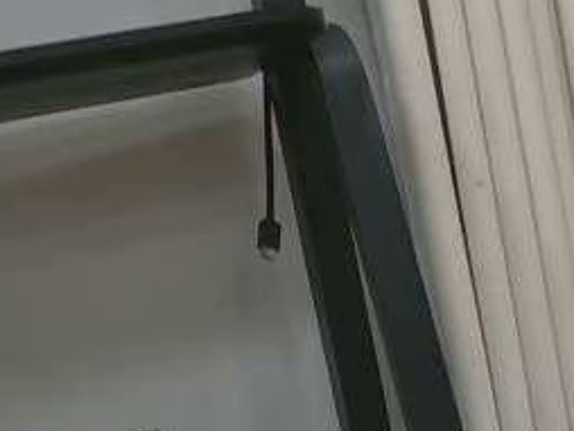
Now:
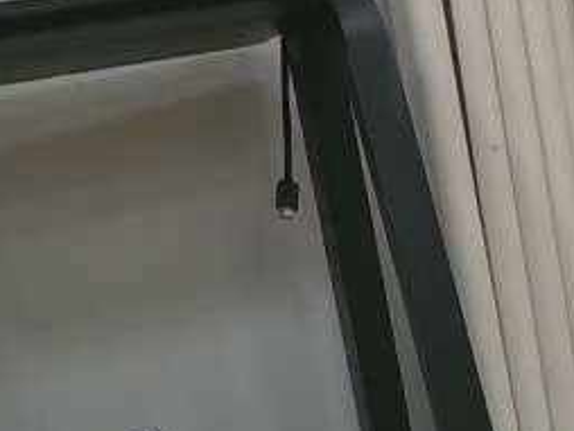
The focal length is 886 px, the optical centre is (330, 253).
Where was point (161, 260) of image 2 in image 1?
[146, 297]
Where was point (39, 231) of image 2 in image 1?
[22, 270]
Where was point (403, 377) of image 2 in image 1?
[391, 414]
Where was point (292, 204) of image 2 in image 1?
[274, 244]
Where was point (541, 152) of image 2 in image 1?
[527, 186]
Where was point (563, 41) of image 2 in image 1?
[548, 74]
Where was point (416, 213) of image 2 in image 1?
[397, 255]
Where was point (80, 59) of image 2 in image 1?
[57, 102]
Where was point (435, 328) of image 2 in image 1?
[416, 372]
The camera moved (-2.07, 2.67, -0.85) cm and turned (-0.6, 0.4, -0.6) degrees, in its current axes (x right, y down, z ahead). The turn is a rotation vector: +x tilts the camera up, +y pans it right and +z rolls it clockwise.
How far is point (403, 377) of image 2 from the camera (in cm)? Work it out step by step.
In image 1: (391, 414)
Lens distortion: small
With the camera's turn undone = (391, 414) rotated by (0.6, -0.4, 0.6) degrees = (383, 405)
Disparity in y = 405 - 377 = 28 px
Pixels from centre = 405 - 253 = 152 px
Depth = (focal length * move down - pixels from centre * move ahead) / disparity = (886 * 2.67 - 152 * (-0.85)) / 28 = (2365.62 - (-129.2)) / 28 = 2494.82 / 28 = 89.1 cm
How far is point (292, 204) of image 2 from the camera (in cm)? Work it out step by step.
In image 1: (274, 244)
Lens distortion: small
With the camera's turn undone = (274, 244) rotated by (0.6, -0.4, 0.6) degrees = (268, 234)
Disparity in y = 234 - 204 = 30 px
Pixels from centre = 234 - 253 = -19 px
Depth = (focal length * move down - pixels from centre * move ahead) / disparity = (886 * 2.67 - (-19) * (-0.85)) / 30 = (2365.62 - 16.15) / 30 = 2349.47 / 30 = 78.3 cm
